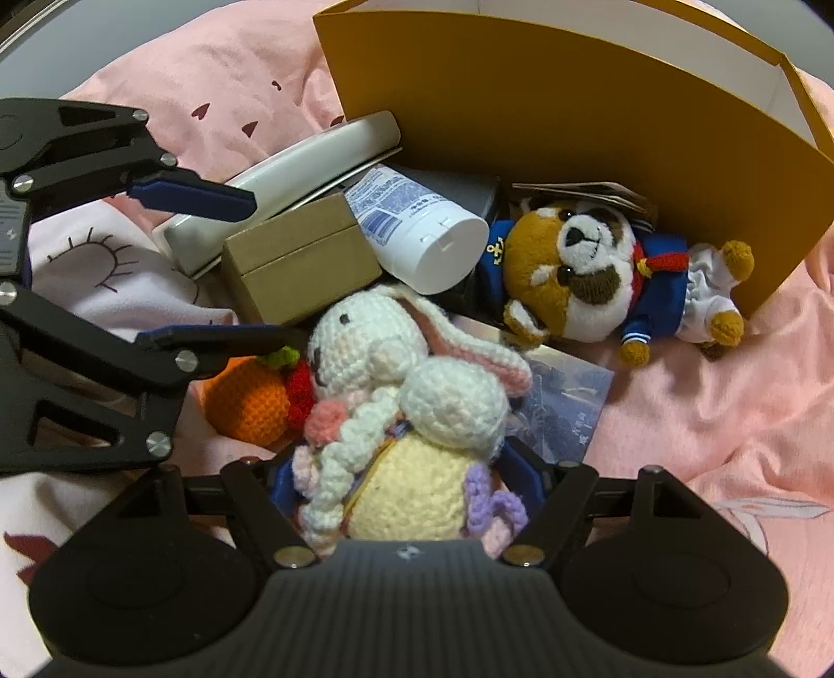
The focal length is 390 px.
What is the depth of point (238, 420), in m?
0.149
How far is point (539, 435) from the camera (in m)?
0.157
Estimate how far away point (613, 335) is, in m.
0.170
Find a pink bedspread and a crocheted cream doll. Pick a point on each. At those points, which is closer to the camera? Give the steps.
Pink bedspread: at (235, 85), depth ≈ 20.5 cm
Crocheted cream doll: at (404, 429), depth ≈ 11.0 cm
Depths: 11.0 < 20.5
Closer to the camera: crocheted cream doll
